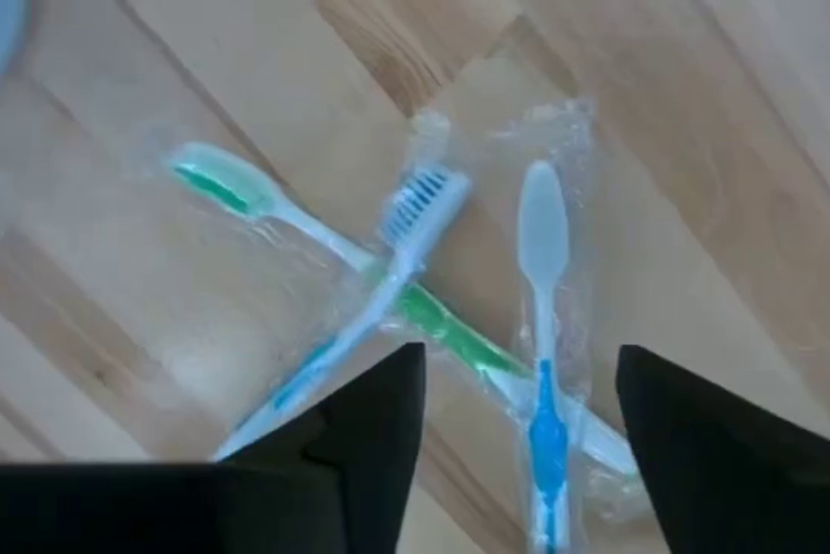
If the jaws kept going straight ahead, would they pass within 1 cm of the toothbrushes at column 443, row 322? Answer yes or no.
No.

How much further along its pointing direction must the tool tip go to reach the level of the toothbrushes at column 443, row 322 in centimeters?
Approx. 5.3 cm.

